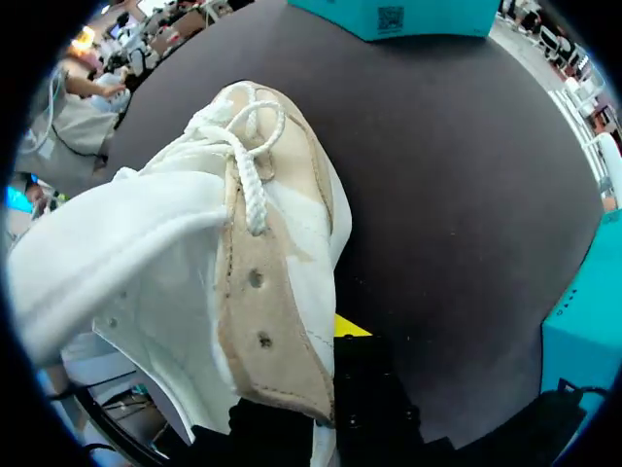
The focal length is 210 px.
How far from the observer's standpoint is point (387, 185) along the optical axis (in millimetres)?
158

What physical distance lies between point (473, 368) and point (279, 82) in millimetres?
376

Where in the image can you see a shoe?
(306, 219)

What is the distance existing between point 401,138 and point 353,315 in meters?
0.158

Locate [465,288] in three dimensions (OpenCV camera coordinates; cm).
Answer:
(11.7, 4.1, 13.9)

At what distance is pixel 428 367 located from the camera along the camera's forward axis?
13.8 cm

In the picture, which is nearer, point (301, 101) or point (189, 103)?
point (301, 101)

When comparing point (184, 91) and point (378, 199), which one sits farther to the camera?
point (184, 91)

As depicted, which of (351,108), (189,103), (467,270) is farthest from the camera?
(189,103)

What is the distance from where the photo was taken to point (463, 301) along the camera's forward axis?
0.139 meters

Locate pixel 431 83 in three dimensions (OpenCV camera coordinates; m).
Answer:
(0.121, -0.177, 0.157)

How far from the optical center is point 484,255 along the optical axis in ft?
0.452

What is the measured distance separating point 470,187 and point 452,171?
22 millimetres

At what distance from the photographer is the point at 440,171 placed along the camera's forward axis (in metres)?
0.151

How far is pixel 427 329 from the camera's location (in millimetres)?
143

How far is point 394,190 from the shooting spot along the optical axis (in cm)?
15.7

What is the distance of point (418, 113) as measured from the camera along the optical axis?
0.518 feet

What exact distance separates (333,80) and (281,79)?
0.067 metres
